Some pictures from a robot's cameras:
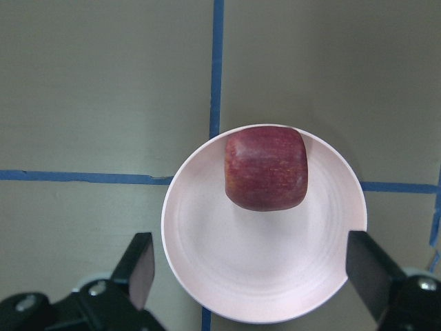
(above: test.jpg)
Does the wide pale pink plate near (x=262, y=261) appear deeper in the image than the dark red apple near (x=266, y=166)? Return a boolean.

True

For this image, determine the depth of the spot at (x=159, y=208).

Roughly 33.3 centimeters.

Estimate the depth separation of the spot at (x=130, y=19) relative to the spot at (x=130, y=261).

Roughly 18.4 centimeters.

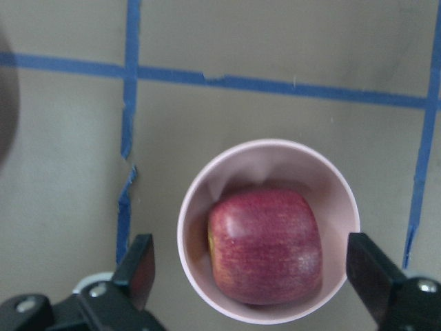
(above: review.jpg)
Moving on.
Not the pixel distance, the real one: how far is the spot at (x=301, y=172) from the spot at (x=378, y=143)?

Roughly 7.8 centimeters.

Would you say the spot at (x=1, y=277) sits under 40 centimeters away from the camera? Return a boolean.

True

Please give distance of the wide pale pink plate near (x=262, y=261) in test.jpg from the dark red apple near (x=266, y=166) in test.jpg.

Roughly 13.5 centimeters.

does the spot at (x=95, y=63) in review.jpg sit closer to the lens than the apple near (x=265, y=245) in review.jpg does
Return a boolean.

False

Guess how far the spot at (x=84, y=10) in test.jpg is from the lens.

Roughly 30.1 centimeters.

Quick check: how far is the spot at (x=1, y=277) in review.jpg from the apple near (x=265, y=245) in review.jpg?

Roughly 21.1 centimeters.

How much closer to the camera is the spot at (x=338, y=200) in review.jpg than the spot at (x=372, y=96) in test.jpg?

8.5 centimeters.

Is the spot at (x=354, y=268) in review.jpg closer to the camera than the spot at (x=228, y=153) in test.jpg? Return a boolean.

True

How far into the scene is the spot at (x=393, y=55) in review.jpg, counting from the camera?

Roughly 26.0 centimeters.

